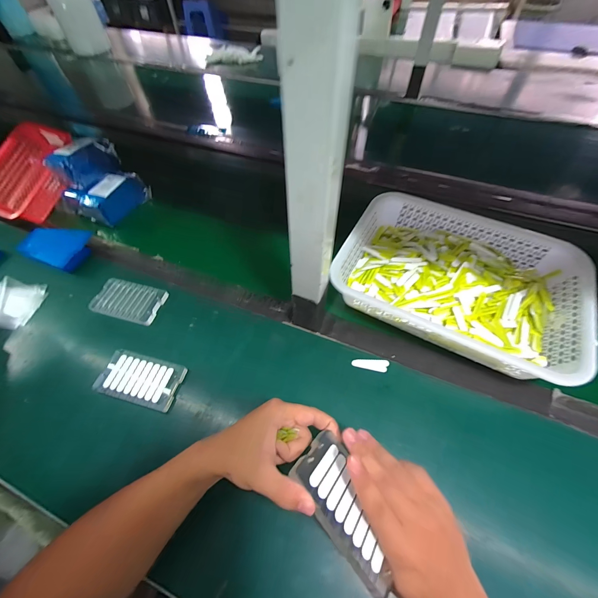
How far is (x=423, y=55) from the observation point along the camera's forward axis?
838 millimetres

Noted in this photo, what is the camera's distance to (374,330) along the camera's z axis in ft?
1.514

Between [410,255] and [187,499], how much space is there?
475mm

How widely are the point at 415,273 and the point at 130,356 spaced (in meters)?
0.486

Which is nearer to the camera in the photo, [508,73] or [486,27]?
[508,73]

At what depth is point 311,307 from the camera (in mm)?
403

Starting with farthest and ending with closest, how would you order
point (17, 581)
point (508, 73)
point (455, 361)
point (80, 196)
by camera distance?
point (508, 73)
point (80, 196)
point (455, 361)
point (17, 581)

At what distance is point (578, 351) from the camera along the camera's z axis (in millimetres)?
369

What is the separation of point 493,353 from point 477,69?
1402 millimetres

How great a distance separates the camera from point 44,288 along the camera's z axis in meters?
0.538

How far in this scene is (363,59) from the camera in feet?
4.122

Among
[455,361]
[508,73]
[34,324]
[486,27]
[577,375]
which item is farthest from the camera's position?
[486,27]

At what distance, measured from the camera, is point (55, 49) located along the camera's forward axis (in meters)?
1.509

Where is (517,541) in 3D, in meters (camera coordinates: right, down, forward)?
(0.253, 0.280, 0.322)

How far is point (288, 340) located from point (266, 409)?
0.160m

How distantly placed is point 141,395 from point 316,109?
0.423m

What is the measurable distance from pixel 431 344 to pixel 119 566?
0.461 metres

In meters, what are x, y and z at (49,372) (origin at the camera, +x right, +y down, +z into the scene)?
(-0.393, 0.115, 0.438)

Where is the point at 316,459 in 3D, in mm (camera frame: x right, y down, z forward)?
(17, 158, 274)

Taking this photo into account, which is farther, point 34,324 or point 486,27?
point 486,27

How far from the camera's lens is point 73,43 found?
1.270m

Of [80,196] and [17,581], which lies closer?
[17,581]

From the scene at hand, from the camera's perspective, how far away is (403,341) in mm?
449
